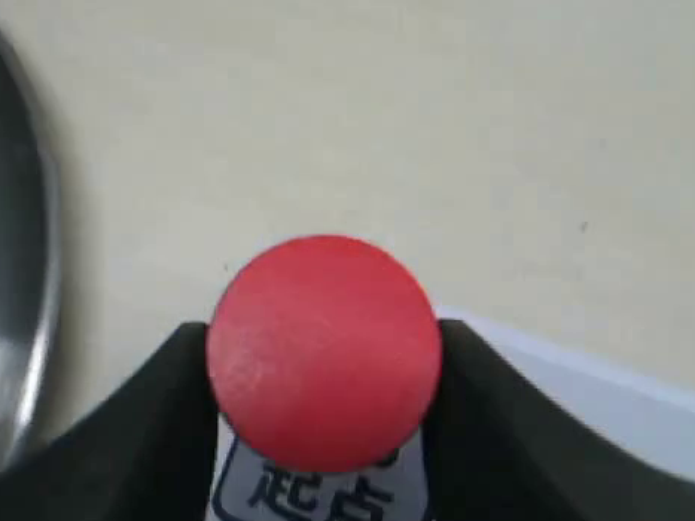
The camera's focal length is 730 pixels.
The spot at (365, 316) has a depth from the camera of 10.5cm.
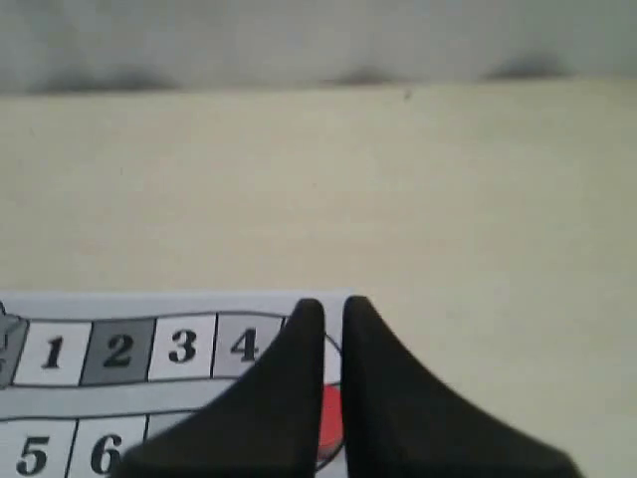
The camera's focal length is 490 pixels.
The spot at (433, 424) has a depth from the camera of 6.4cm.
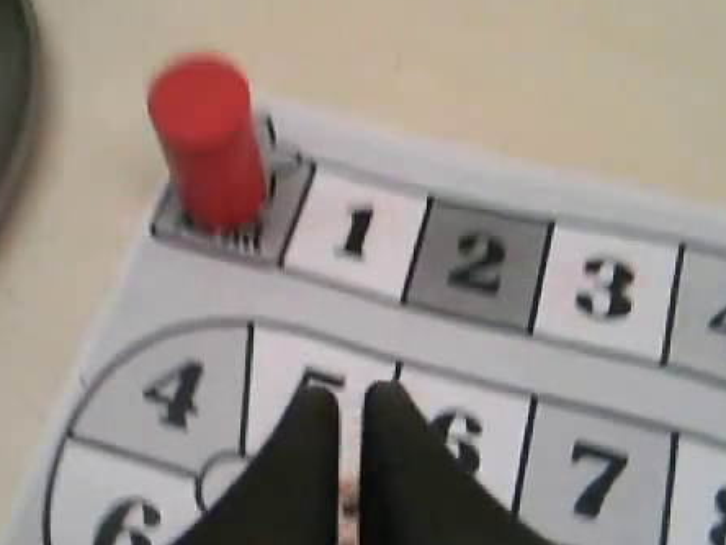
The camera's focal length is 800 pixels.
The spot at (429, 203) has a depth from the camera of 31.1cm.
